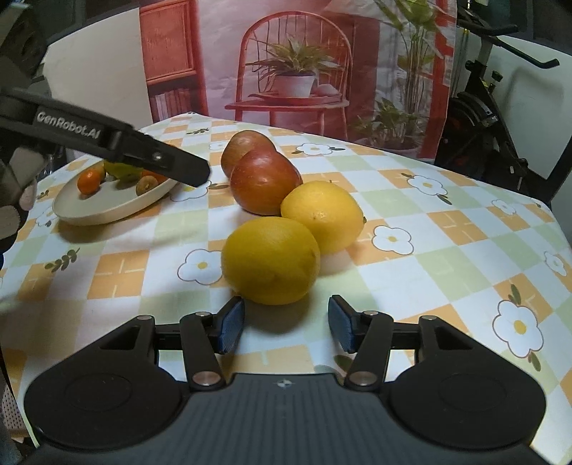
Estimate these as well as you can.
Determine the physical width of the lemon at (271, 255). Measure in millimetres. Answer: 52mm
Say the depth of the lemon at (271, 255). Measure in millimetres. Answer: 126mm
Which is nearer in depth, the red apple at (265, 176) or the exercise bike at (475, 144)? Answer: The red apple
